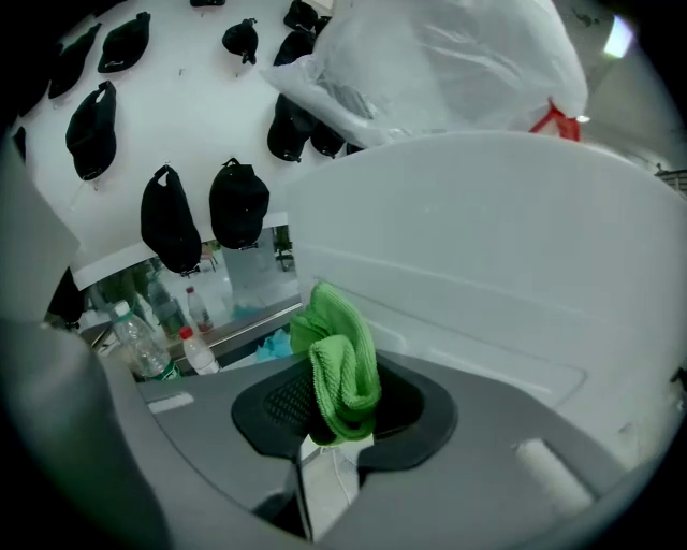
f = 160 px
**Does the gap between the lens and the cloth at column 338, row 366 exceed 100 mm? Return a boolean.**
False

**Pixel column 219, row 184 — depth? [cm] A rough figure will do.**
31 cm.

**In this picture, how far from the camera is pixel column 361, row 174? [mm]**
70 mm.

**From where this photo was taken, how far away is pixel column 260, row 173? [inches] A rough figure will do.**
17 in.

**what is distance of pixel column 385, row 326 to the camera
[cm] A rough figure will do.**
8 cm.

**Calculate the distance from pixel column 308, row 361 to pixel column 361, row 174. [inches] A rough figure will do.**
4 in.

